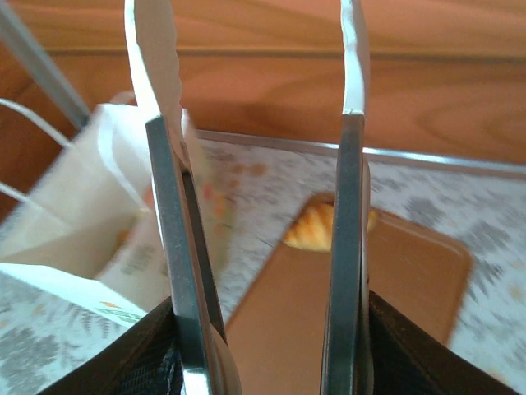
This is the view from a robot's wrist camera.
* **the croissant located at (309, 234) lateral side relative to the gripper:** right
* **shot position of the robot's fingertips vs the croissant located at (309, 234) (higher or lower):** lower
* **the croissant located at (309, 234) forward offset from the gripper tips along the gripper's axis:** 343 mm
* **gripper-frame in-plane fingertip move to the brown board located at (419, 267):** right 225 mm, down 226 mm
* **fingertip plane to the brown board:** 303 mm
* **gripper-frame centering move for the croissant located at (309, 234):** right 66 mm, down 195 mm
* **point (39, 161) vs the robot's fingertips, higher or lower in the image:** higher
